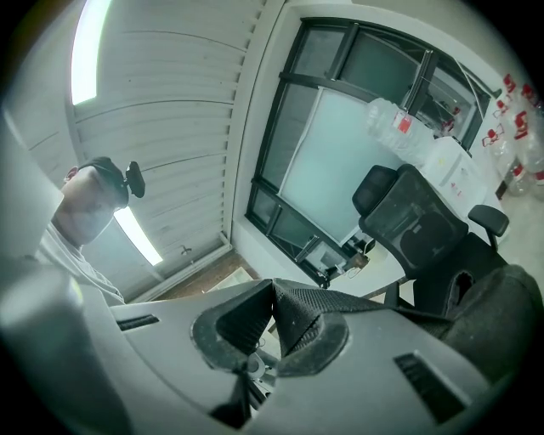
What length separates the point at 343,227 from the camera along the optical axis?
5.282 feet

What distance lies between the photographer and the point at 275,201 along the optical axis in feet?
6.88

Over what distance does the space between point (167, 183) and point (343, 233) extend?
250.6 centimetres

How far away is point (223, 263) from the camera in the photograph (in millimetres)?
3086

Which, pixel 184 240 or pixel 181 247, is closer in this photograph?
pixel 181 247

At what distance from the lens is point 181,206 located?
1845 millimetres

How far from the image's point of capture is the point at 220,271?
293.2 centimetres

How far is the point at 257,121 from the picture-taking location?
153.3 centimetres

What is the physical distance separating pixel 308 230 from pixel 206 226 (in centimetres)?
209.2

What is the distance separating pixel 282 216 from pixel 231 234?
1.59m

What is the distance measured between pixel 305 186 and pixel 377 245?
116.7 centimetres

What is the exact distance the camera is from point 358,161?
1.20 meters

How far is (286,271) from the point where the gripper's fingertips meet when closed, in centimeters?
239.9

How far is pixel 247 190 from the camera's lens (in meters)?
2.46

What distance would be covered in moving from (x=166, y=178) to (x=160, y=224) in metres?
0.80

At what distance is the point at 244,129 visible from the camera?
1581 millimetres

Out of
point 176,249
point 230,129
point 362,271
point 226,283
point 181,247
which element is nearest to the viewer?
point 362,271

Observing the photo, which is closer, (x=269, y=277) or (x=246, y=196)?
(x=246, y=196)

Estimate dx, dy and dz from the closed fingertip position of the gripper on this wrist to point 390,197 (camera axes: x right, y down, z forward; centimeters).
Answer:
(74.7, -17.7, 53.1)

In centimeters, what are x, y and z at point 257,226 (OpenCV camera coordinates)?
(-31.8, 20.3, 282.0)

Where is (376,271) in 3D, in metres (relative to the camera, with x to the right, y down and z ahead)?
(1.185, 0.621, 1.178)

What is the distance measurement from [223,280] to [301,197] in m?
2.39

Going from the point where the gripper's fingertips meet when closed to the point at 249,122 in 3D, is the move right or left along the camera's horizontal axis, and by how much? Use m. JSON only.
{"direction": "left", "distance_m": 0.302}

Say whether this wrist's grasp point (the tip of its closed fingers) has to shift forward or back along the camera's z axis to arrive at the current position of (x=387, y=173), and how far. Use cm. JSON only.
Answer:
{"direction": "forward", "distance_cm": 48.7}

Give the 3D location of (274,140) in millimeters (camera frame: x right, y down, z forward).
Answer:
(40, -1208, 1856)

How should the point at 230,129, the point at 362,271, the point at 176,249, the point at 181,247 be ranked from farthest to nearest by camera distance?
the point at 176,249
the point at 181,247
the point at 230,129
the point at 362,271
